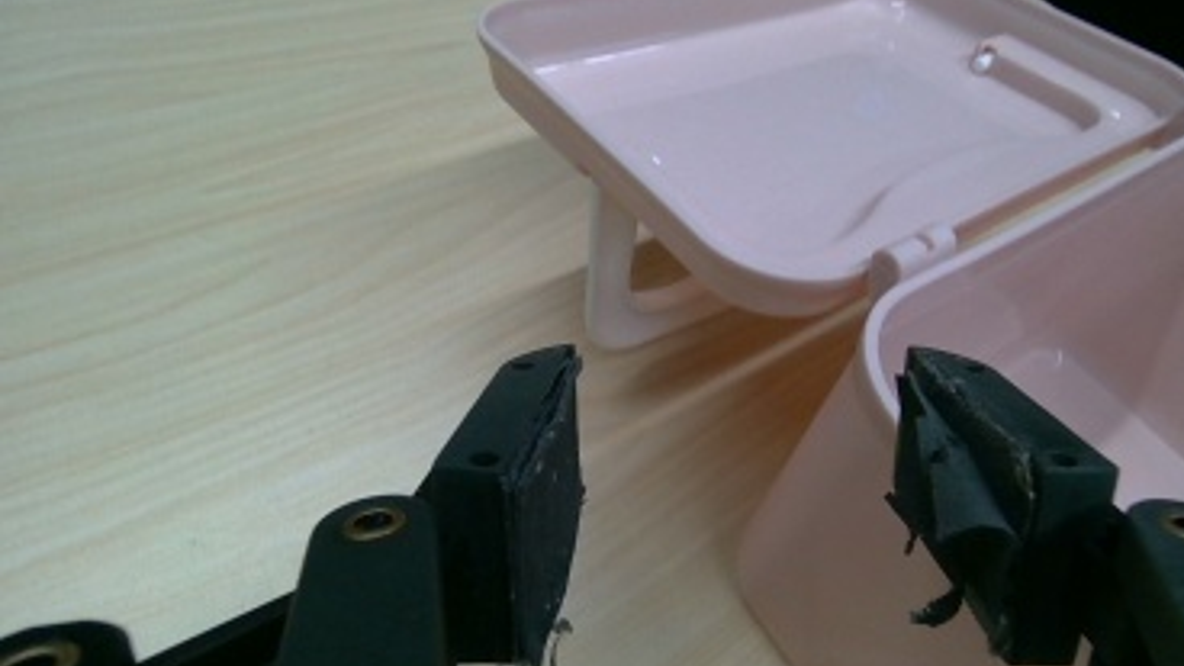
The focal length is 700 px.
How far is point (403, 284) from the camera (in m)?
0.28
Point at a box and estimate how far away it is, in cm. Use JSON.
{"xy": [902, 143], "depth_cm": 24.0}
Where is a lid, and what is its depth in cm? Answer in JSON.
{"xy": [815, 120], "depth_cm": 24.4}
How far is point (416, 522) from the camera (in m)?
0.07
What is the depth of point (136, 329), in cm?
24.7
